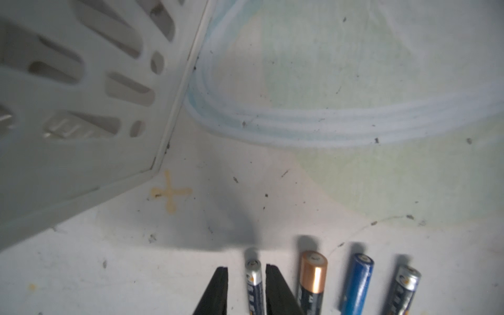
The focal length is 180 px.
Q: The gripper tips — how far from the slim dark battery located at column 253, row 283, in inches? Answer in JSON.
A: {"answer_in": 0.8}
